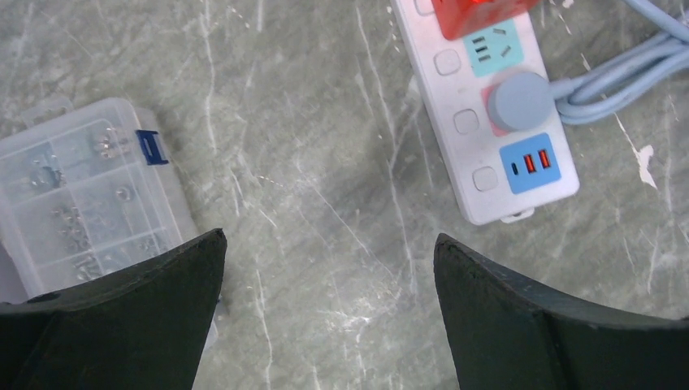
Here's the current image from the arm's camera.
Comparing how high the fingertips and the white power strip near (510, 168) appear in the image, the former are lower.
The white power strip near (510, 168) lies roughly 15.5cm from the fingertips.
